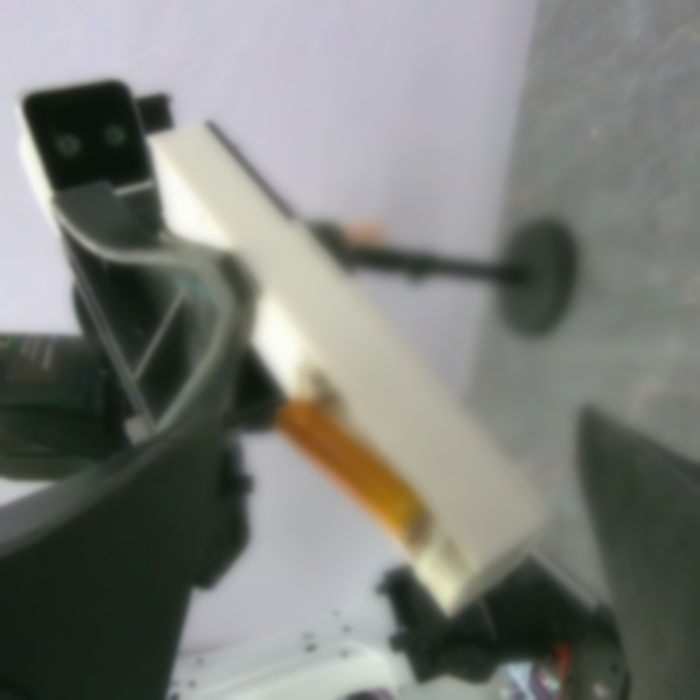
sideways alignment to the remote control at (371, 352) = left by 6 mm
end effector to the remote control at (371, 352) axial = 8 mm
